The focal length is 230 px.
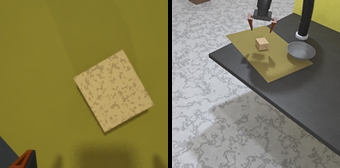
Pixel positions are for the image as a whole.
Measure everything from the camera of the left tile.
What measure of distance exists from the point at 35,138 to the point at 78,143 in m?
0.06

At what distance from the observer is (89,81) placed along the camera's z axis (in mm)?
250

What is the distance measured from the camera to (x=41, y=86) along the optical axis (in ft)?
0.98

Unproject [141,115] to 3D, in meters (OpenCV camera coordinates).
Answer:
(0.074, 0.040, 0.295)

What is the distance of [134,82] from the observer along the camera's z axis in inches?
9.76

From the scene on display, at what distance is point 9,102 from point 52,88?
0.06 meters

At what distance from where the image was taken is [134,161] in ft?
0.98

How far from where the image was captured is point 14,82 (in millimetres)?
300

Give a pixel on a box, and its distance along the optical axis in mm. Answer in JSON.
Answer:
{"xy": [113, 91], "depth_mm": 250}

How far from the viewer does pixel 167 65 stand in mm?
289

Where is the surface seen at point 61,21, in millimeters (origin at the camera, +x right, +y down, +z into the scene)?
(-28, -79, 292)

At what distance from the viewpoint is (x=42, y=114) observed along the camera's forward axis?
0.30 metres

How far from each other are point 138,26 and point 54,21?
0.11 m

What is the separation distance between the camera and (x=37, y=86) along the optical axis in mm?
299
